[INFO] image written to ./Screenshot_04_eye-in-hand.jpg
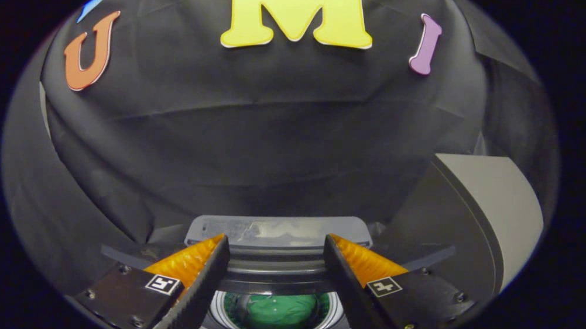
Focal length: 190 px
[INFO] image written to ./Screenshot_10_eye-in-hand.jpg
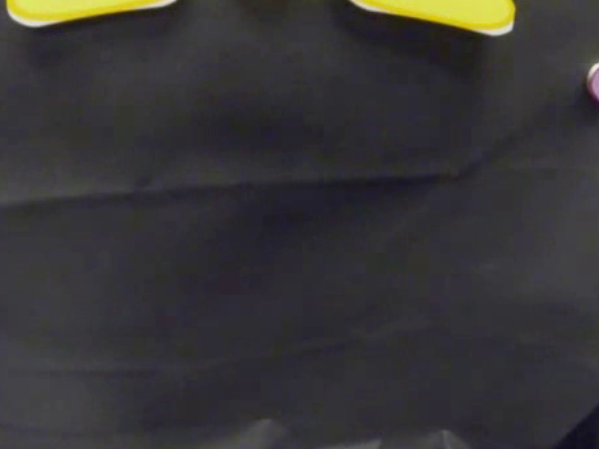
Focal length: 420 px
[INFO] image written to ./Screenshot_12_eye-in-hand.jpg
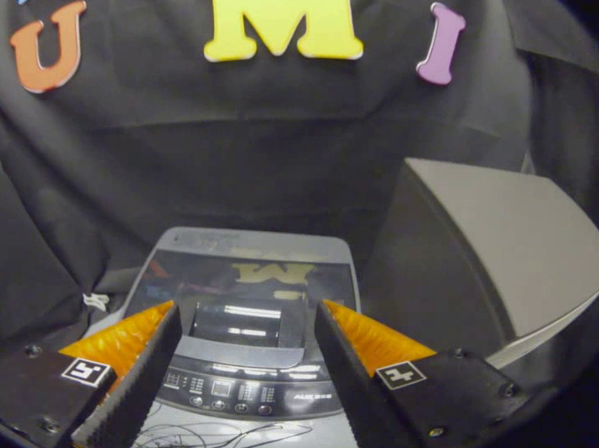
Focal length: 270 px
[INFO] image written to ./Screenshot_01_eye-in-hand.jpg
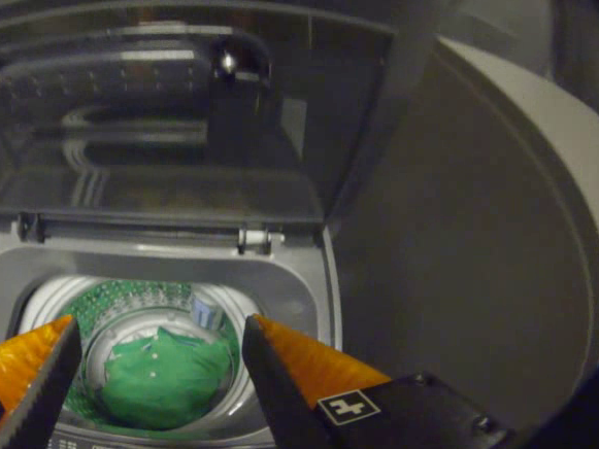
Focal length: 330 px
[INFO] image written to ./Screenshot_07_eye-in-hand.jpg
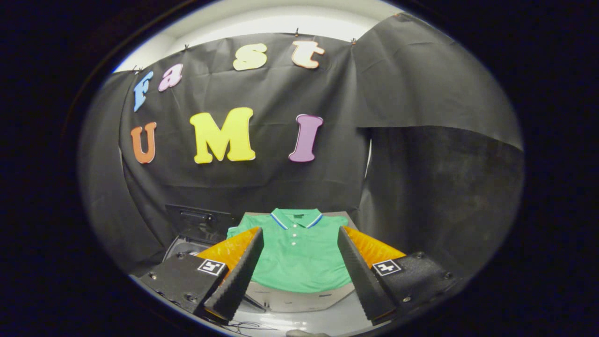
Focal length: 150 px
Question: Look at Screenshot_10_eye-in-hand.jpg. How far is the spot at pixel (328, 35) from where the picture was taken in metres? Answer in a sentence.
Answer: The spot at pixel (328, 35) has a depth from the camera of 0.285 meters.

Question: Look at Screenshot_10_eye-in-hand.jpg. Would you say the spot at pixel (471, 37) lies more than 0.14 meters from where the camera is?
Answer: Yes.

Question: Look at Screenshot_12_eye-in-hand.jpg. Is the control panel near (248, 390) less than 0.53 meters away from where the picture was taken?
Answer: Yes.

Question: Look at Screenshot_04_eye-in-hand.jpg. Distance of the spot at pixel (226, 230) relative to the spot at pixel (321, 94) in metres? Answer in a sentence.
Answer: The 3D distance between the spot at pixel (321, 94) and the spot at pixel (226, 230) comes to 0.417 meters.

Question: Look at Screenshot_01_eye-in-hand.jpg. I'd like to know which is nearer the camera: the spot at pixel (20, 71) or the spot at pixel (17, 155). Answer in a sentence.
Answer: Measured from the camera, the closer of the spot at pixel (20, 71) and the spot at pixel (17, 155) is the spot at pixel (20, 71).

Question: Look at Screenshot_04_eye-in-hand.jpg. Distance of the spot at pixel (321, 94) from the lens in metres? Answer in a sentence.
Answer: Judging by eye, the spot at pixel (321, 94) is 0.452 meters from the camera.

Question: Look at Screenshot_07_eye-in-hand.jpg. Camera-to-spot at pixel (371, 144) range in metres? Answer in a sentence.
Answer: Relative to the camera, the spot at pixel (371, 144) sits at a depth of 0.747 meters.

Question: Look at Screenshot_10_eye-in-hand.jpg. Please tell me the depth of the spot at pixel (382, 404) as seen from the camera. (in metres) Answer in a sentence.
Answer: The z-distance from the camera to the spot at pixel (382, 404) is 0.694 meters.

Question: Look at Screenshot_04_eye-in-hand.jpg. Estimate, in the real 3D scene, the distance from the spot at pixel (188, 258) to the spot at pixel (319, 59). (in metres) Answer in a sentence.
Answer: The 3D distance between the spot at pixel (188, 258) and the spot at pixel (319, 59) comes to 0.480 meters.

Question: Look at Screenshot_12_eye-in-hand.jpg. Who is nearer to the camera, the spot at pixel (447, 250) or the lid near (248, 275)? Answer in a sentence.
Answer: For the spot at pixel (447, 250) versus the lid near (248, 275), closer to the camera is the spot at pixel (447, 250).

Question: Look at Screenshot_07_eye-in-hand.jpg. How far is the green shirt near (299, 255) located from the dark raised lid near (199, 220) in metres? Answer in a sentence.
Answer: The distance of the green shirt near (299, 255) from the dark raised lid near (199, 220) is about 0.454 meters.

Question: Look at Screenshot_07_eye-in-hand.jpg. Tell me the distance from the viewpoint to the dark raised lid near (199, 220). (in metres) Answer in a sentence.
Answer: Relative to the camera, the dark raised lid near (199, 220) sits at a depth of 0.466 meters.

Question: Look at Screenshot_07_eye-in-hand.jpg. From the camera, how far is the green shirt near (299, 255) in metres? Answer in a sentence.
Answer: The picture puts the green shirt near (299, 255) at a depth of 0.282 meters.

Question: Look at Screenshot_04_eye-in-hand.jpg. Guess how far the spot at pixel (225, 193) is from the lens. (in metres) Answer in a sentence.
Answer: The range from the camera to the spot at pixel (225, 193) is 0.659 meters.

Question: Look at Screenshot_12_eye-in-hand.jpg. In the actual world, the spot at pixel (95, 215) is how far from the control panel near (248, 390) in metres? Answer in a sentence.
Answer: The spot at pixel (95, 215) and the control panel near (248, 390) are 0.826 meters apart.

